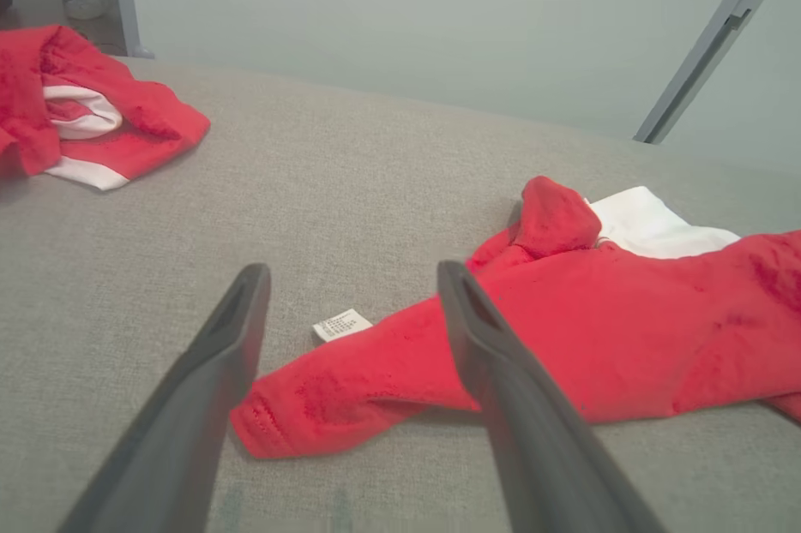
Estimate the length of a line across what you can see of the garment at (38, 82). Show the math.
Physical size: about 10.2 cm
Edge pixels: (28, 29), (57, 176)
Size in pixels = sqrt((57 - 28)^2 + (176 - 29)^2) = 150 px
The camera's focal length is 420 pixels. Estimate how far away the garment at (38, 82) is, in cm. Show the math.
Depth = focal length * physical size / size in pixels = 420 * 10.2 / 150 = 28.6 cm
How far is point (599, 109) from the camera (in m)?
0.804
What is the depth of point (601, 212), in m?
0.339
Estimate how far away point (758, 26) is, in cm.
68.1
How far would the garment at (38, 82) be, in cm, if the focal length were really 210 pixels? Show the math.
Depth = focal length * physical size / size in pixels = 210 * 10.2 / 150 = 14.3 cm
